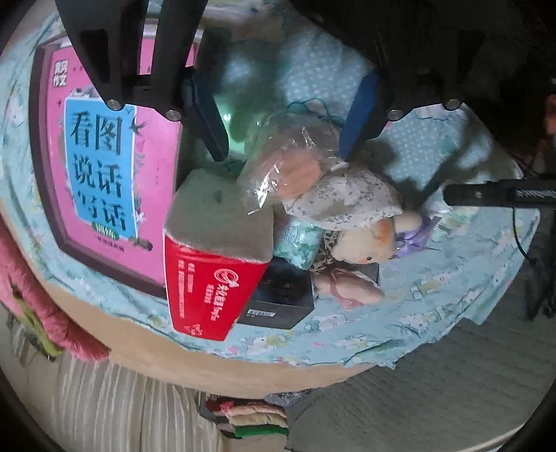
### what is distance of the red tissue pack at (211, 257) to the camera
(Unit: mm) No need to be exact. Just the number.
123

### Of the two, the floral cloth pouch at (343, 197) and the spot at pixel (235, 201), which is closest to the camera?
floral cloth pouch at (343, 197)

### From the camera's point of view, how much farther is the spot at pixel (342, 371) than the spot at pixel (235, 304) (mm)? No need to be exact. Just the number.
468

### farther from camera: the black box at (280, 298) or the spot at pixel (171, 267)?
black box at (280, 298)

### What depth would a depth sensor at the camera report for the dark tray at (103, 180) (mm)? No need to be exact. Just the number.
170

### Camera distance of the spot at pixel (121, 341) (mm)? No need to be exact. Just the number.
524

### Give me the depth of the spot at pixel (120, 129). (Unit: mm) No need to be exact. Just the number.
143

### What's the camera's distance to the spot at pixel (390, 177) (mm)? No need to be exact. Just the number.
187

